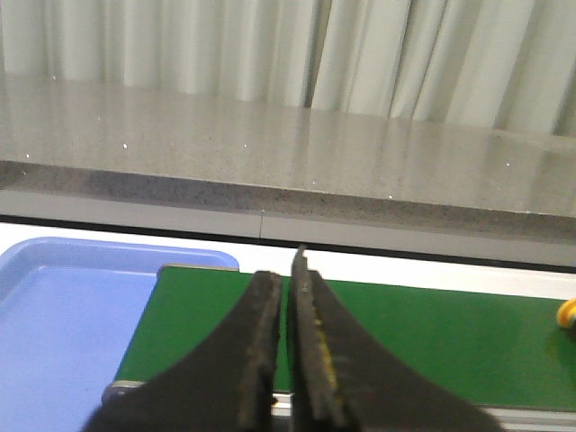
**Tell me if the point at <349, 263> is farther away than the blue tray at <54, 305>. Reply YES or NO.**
YES.

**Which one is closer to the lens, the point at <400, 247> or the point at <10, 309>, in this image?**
Depth-wise, of the point at <400, 247> and the point at <10, 309>, the nearer is the point at <10, 309>.

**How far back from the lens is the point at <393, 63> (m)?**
The camera is separated from the point at <393, 63> by 1.113 m.

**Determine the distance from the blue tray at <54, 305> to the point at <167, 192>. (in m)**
The real-world distance between the blue tray at <54, 305> and the point at <167, 192> is approximately 0.198 m.

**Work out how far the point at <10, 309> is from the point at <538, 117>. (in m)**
The estimated distance from the point at <538, 117> to the point at <10, 309> is 1.268 m.

